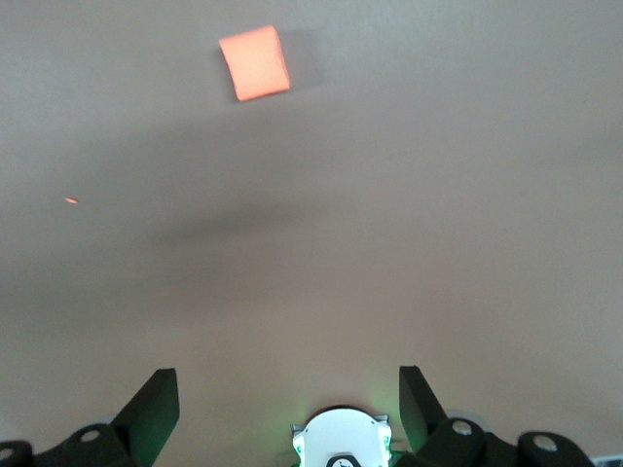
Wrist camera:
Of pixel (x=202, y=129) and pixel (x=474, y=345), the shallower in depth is pixel (x=202, y=129).
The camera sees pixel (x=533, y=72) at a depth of 0.47 metres.
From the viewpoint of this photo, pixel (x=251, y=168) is 0.52 metres away.
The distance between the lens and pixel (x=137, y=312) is 0.61 metres.
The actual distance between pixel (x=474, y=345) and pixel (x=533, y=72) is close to 0.43 metres.
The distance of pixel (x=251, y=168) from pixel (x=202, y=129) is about 0.08 metres.
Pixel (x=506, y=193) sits 0.53 metres from the camera.
